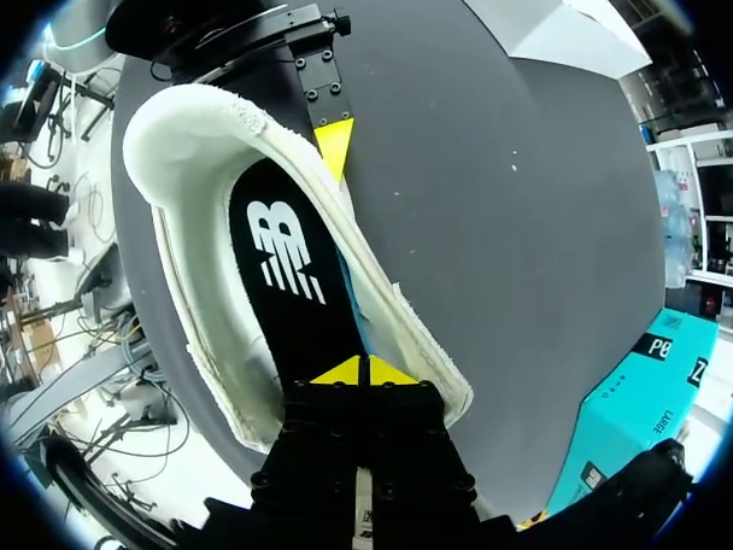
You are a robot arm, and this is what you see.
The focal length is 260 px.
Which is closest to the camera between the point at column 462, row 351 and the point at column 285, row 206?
The point at column 285, row 206.
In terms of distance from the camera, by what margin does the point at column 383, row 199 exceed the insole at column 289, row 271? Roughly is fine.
46 mm.
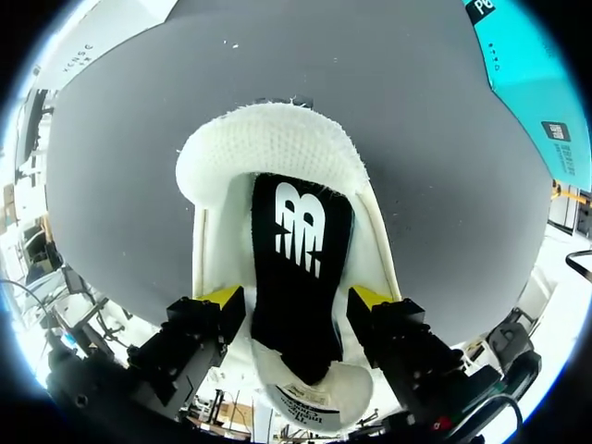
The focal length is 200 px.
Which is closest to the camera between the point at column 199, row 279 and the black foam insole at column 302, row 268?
The point at column 199, row 279.
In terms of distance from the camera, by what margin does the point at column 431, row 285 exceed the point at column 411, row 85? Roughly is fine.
54 mm.
